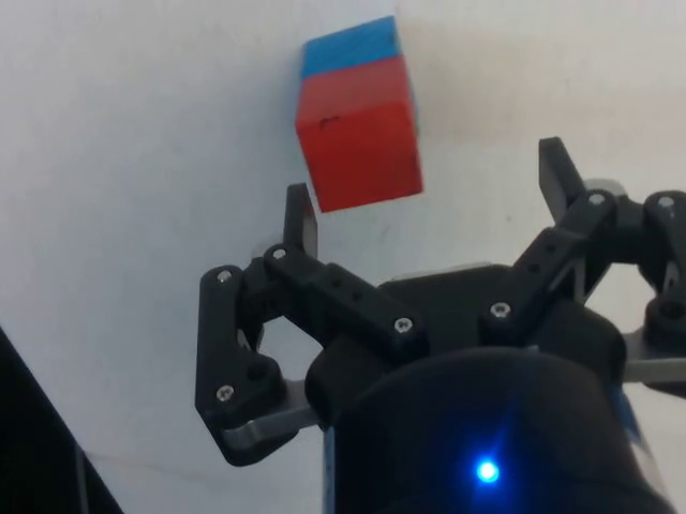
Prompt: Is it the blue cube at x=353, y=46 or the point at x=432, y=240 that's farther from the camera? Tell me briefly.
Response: Probably the point at x=432, y=240.

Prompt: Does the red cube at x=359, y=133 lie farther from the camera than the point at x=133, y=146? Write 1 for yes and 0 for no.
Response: 0

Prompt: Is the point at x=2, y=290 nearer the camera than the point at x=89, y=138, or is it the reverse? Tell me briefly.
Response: Looks like the point at x=89, y=138.

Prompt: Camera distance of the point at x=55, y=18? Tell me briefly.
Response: Roughly 35.5 cm.

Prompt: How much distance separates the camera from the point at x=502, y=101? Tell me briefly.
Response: Estimated at 37.4 cm.

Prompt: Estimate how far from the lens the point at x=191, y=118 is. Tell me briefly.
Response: Roughly 38.9 cm.

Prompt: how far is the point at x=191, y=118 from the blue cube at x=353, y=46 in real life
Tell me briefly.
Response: Somewhere around 11.4 cm.

